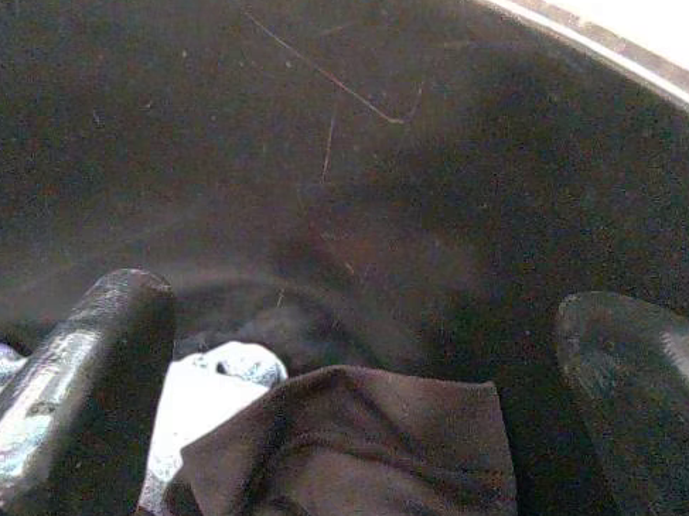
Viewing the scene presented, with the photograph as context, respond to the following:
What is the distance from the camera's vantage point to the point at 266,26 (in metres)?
0.140

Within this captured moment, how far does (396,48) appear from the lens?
0.433 ft

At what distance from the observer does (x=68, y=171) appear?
18.9 centimetres

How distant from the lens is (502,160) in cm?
13.7

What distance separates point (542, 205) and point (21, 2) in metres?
0.140

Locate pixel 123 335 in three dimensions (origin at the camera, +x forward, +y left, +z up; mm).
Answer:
(75, 29, -10)

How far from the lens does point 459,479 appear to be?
0.178 m

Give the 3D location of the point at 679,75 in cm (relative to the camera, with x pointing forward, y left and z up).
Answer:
(11.3, -6.5, 3.5)

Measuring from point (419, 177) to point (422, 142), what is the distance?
0.012 metres

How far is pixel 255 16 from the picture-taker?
13.9 cm

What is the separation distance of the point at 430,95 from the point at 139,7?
77mm

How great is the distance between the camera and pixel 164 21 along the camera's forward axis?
5.72 inches

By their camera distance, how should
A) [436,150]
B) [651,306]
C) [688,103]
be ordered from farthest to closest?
[436,150] → [688,103] → [651,306]

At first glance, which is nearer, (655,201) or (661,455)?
(661,455)

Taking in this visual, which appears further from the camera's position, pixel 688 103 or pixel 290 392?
pixel 290 392

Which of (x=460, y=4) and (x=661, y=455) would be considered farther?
(x=460, y=4)

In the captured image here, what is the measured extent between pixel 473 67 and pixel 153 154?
0.347ft

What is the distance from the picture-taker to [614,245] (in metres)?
0.124

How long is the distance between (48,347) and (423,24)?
99mm

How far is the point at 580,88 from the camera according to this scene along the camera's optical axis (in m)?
0.118

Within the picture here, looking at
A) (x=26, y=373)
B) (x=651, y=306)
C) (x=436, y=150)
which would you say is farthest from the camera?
(x=436, y=150)

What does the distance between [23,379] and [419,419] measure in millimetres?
138

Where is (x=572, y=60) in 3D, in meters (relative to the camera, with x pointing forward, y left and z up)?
(0.117, -0.046, 0.040)
